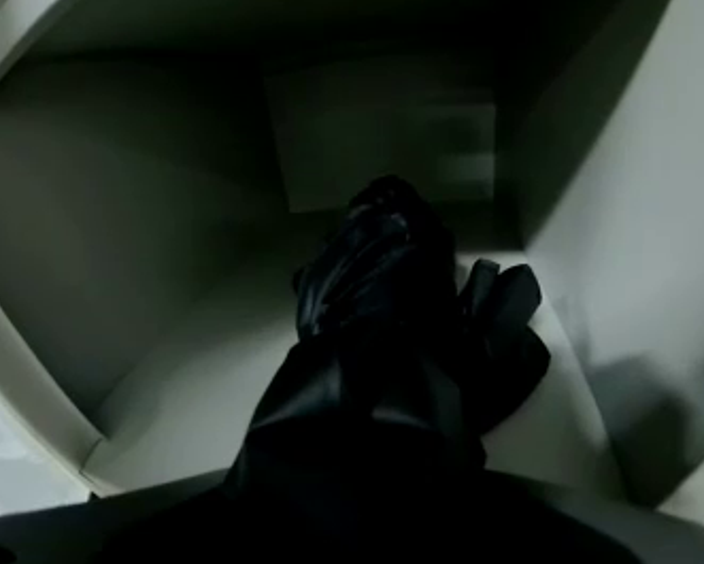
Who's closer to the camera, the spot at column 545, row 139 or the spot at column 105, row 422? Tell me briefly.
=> Pretty sure it's the spot at column 105, row 422.
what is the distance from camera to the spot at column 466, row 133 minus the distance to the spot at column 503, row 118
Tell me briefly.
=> Around 5.2 cm, I think.
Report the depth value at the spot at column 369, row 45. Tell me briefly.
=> Depth: 34.9 cm.
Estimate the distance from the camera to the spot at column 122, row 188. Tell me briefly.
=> The depth is 19.6 cm.
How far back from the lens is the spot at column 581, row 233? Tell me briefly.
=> I'd estimate 15.2 cm.
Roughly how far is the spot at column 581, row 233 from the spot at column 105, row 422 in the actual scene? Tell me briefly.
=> I'd say 29.6 cm.
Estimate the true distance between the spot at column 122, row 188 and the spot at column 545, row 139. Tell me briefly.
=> The distance is about 29.7 cm.
